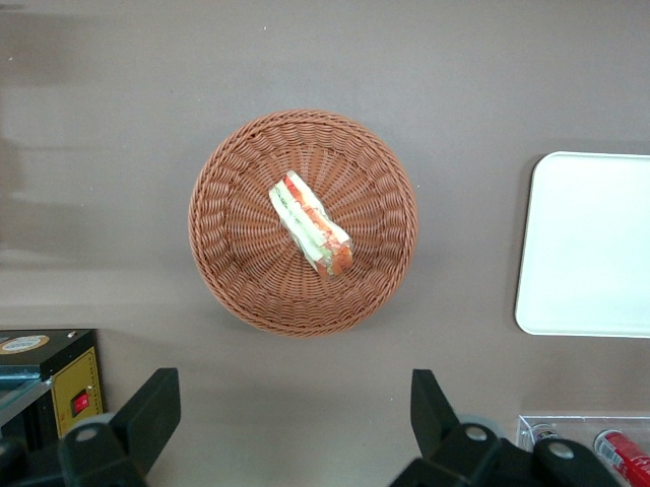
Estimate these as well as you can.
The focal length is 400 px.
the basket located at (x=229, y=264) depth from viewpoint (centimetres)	54.3
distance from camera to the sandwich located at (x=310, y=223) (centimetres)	45.6
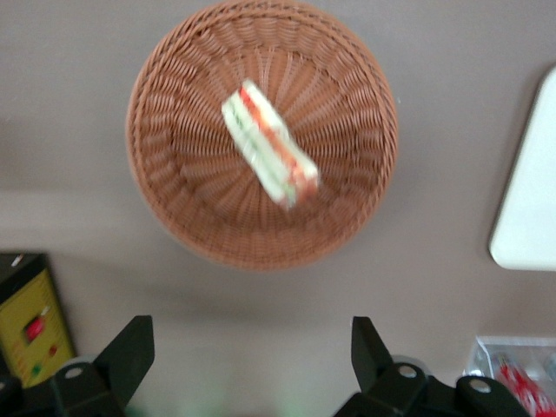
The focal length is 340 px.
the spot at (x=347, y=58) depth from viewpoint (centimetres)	33.9
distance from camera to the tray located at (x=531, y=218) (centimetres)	44.4
